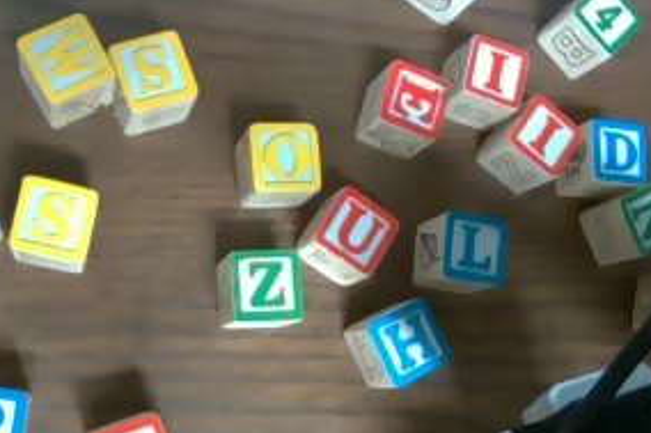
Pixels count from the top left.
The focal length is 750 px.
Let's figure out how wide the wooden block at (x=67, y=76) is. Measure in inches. 1.3 inches.
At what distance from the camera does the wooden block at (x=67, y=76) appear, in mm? 299 millimeters.
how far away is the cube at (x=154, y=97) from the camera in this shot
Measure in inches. 12.1 inches.
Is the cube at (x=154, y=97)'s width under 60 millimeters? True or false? True.
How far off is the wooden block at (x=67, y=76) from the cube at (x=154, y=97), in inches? 1.4 inches.
